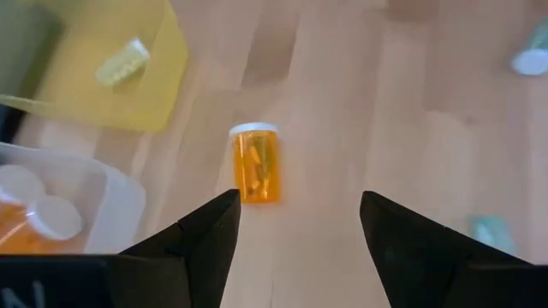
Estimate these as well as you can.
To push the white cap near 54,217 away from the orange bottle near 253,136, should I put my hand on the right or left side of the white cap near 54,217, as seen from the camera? Right.
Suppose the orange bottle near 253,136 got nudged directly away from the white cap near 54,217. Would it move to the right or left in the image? Right.
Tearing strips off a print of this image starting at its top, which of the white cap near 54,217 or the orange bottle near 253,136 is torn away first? The orange bottle.
